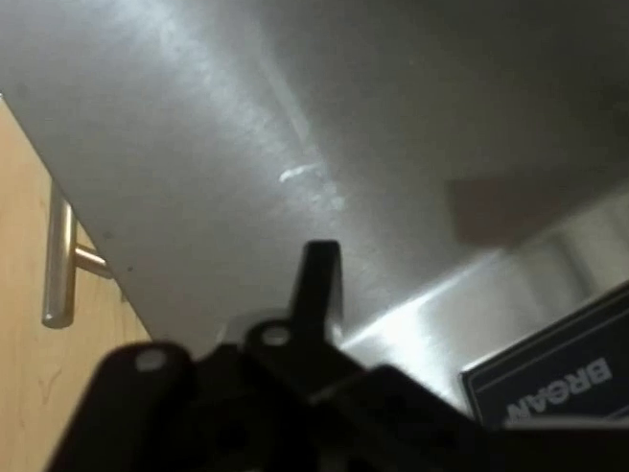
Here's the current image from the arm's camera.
The depth of the Broan control panel seen at <618, 355> is 17.1 centimeters.
Looking at the steel range hood seen at <360, 96> and pixel <591, 451>, the camera sits closer to pixel <591, 451>.
The depth of pixel <172, 379> is 10.6 centimeters.
Straight-line distance, pixel <384, 288> to the steel range hood seen at <360, 96>: 6.3 centimeters.
From pixel <151, 328> to the Broan control panel seen at <618, 355> it is 14.0 centimeters.
The range from the camera to pixel <317, 335> is 12.0 centimeters.
